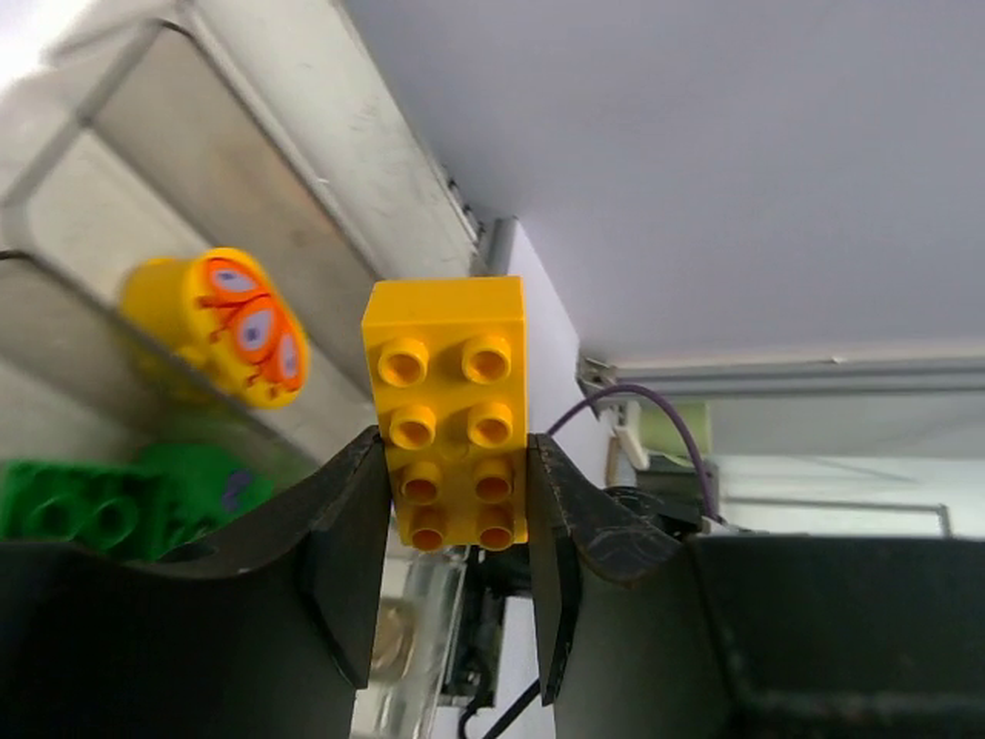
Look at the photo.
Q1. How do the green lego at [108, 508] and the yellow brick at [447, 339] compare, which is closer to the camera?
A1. The yellow brick

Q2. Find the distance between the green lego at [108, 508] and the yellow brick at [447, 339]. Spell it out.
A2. Five inches

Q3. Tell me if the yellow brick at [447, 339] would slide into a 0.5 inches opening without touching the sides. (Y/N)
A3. N

